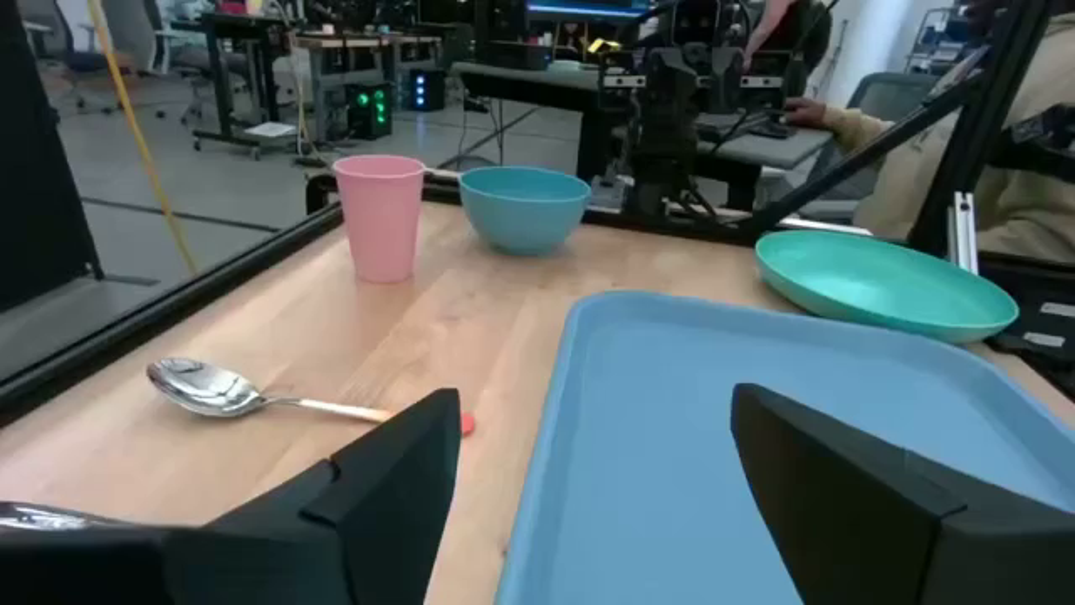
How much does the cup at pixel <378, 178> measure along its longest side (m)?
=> 0.125 m
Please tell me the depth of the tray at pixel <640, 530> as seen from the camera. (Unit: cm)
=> 29.4 cm
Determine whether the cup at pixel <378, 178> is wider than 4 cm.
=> yes
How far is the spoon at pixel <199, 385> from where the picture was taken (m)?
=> 0.337 m
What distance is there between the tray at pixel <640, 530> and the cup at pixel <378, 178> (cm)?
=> 35.7 cm
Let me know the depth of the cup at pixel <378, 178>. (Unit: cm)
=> 47.8 cm
